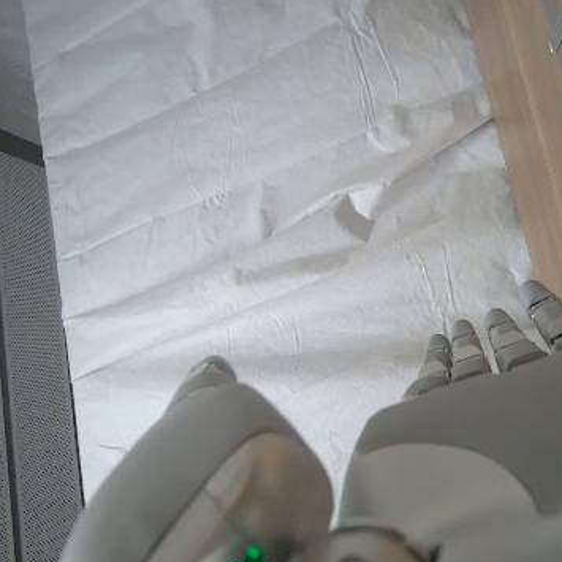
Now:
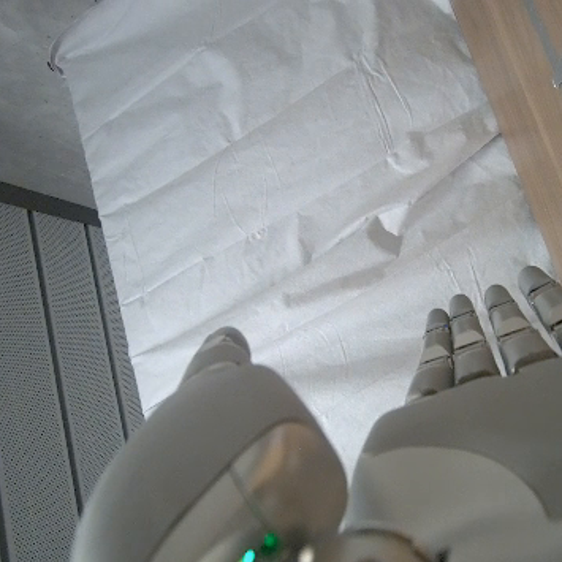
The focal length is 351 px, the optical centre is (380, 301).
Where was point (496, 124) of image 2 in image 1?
[489, 108]
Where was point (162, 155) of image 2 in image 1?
[119, 98]
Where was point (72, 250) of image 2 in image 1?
[30, 196]
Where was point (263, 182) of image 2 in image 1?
[227, 142]
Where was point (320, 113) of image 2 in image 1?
[297, 71]
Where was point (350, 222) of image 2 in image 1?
[318, 198]
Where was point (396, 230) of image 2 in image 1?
[368, 213]
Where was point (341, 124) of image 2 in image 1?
[319, 86]
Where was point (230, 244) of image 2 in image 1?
[184, 207]
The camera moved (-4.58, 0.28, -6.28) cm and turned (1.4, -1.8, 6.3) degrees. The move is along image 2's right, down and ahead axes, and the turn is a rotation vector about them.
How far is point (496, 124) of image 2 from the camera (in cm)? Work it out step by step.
Same point in image 1: (489, 108)
Lens distortion: small, but non-square pixels can throw off triangulation
Depth by eye ≈ 60.9 cm
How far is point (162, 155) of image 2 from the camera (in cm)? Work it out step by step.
Same point in image 1: (119, 98)
Lens distortion: small, but non-square pixels can throw off triangulation
Depth by eye ≈ 78.9 cm
